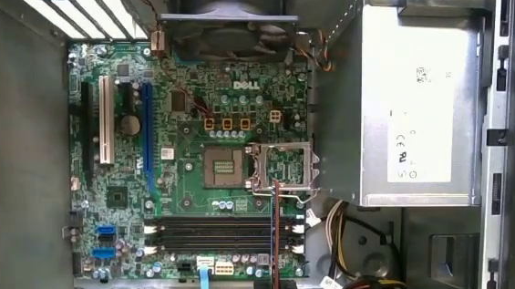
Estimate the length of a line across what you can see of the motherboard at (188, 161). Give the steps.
Actual size ≈ 24.5 cm
Edge pixels: (70, 160), (310, 164)
Apparent size = √((310 - 70)² + (164 - 160)²) = 240 px
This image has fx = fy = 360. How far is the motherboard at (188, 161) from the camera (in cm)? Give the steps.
Depth = focal length × actual size / apparent size = 360 × 24.5 / 240 = 36.8 cm
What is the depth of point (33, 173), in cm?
31.0
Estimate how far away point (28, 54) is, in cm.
30.4
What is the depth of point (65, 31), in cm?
34.3
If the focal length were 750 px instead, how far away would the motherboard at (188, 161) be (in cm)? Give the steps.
Depth = focal length × actual size / apparent size = 750 × 24.5 / 240 = 76.6 cm
